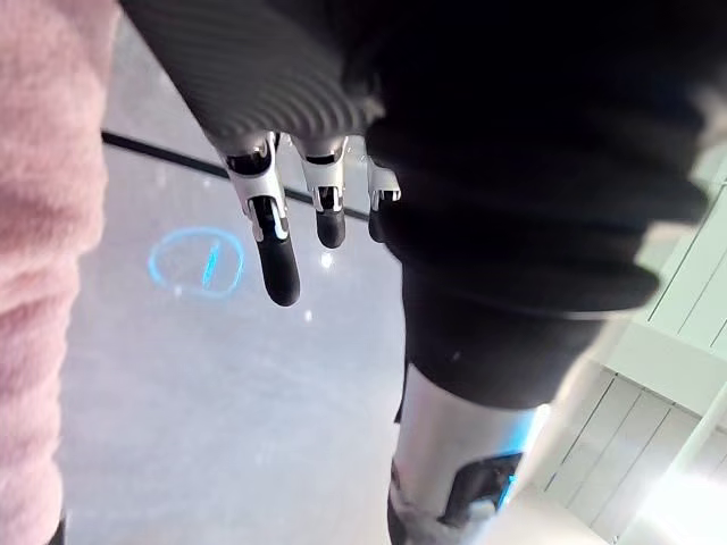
Between pixel x=268, y=250 and pixel x=420, y=467, the one closer to the camera is pixel x=420, y=467.
The image puts pixel x=532, y=302 at a depth of 5.4 centimeters.
A straight line from pixel x=420, y=467 to pixel x=47, y=47 would be 13.3 centimeters long.
In this image, the depth of pixel x=47, y=47 is roughly 8.1 centimeters.
Pixel x=414, y=300 sits deeper in the scene than pixel x=598, y=132, by 2.2 centimeters.
